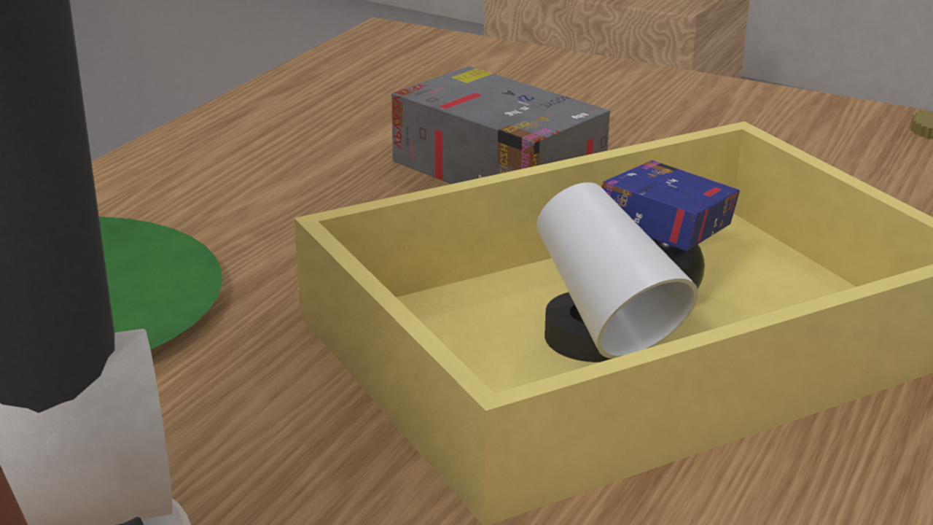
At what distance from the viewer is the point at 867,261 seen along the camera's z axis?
953mm

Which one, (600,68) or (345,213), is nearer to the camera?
(345,213)

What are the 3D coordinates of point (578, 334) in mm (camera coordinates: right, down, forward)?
(72, 46, 868)

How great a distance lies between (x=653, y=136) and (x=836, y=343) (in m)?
0.451

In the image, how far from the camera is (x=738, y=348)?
0.768 meters

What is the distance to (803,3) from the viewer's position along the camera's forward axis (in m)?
3.268

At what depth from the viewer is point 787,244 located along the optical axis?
102.6 cm

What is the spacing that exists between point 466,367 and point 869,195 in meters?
0.364

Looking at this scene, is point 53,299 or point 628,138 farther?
point 628,138

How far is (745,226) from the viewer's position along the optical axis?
3.463ft

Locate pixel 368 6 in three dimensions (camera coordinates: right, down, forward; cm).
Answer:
(-28.8, -75.2, 394.5)

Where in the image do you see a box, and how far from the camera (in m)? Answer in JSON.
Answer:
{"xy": [673, 203], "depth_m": 0.884}

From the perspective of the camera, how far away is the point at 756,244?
1027mm

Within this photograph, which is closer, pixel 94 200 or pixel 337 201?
pixel 94 200

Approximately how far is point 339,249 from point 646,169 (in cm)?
23.4

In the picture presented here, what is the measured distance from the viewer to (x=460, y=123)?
3.597 feet

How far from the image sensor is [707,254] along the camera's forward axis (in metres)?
1.012

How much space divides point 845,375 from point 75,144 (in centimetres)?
48.8
